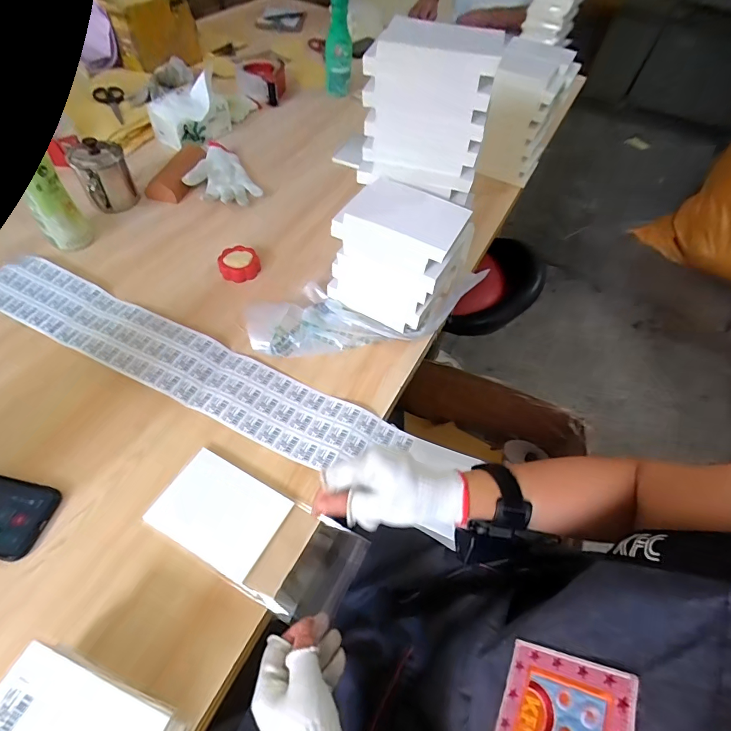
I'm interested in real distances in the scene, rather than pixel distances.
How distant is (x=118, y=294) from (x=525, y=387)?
1.463 m

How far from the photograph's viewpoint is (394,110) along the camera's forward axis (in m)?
0.513

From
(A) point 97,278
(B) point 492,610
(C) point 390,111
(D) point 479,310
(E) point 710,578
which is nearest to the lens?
(E) point 710,578

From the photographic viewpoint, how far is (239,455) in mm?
508

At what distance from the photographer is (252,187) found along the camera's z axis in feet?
2.717

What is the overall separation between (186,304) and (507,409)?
31.23 inches

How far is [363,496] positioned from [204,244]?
56.9cm

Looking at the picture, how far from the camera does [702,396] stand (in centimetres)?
167.7

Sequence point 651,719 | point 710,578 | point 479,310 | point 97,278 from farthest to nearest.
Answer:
point 479,310, point 97,278, point 710,578, point 651,719

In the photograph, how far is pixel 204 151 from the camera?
0.864m

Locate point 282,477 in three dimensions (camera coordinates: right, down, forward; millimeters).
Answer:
(-100, 135, 494)

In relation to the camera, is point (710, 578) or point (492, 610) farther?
point (492, 610)

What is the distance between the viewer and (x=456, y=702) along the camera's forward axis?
14.52 inches

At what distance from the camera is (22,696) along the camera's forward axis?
31.3cm

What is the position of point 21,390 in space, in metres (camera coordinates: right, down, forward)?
(-0.456, 0.034, 0.540)

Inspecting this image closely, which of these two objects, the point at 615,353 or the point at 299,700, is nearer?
the point at 299,700

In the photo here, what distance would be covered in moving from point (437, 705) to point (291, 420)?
0.339 metres

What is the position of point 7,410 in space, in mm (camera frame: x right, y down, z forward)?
(-457, 58, 520)

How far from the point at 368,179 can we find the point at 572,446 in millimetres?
804

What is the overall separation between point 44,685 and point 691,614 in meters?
0.453

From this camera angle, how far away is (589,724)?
0.743 ft

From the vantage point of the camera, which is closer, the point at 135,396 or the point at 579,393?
the point at 135,396

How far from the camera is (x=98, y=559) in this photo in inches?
16.81
